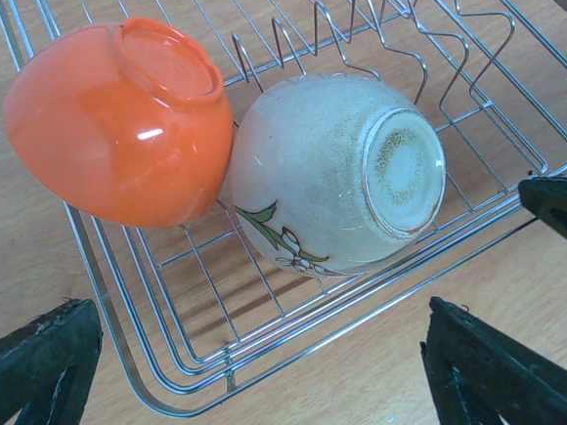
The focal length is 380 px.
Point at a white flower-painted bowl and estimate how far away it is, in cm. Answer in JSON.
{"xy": [336, 168], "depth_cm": 16.4}
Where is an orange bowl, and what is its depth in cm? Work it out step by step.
Position in the image: (117, 112)
Edges: (12, 145), (230, 108)
Apparent size = sqrt((230 - 12)^2 + (145 - 108)^2) = 221 px
Physical size ≈ 10.2 cm
Depth = focal length * physical size / apparent size = 380 * 10.2 / 221 = 17.5 cm
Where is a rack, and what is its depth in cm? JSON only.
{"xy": [196, 342], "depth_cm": 24.7}
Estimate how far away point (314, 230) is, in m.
0.172
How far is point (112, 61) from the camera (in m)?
0.164
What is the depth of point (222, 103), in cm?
19.5
